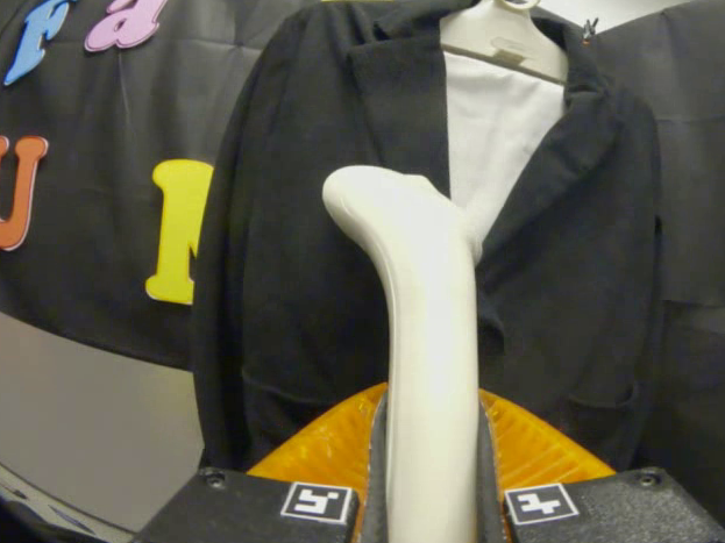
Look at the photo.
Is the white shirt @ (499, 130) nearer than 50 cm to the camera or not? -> Yes
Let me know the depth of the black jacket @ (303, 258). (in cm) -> 24 cm
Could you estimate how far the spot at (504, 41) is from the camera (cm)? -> 26 cm
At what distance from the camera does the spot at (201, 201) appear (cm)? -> 69 cm
